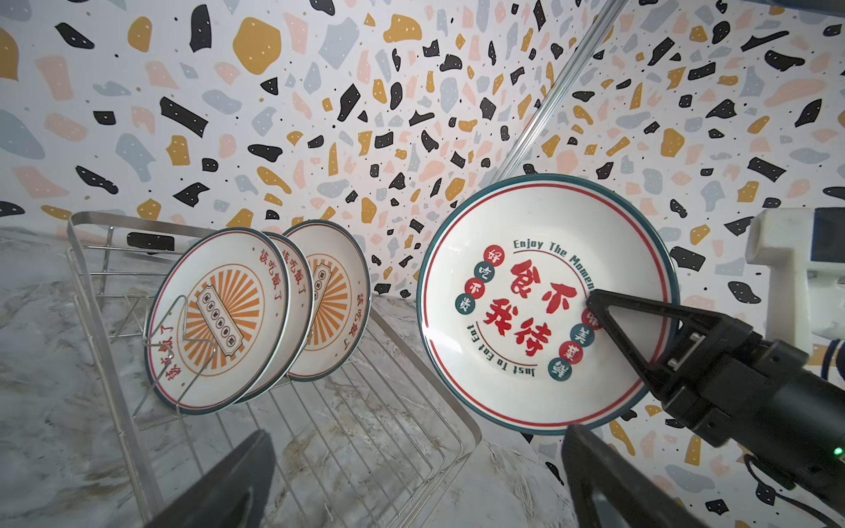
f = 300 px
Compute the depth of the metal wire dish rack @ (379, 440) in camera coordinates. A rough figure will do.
427 mm.
